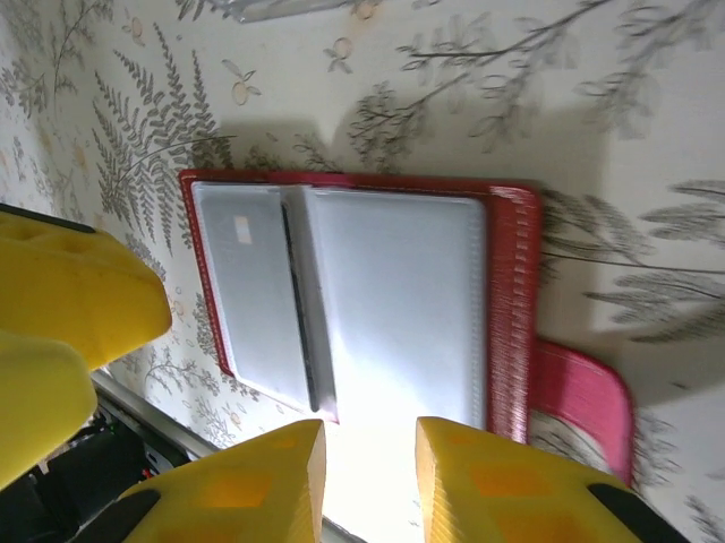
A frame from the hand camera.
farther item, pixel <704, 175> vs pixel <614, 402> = Pixel <614, 402>.
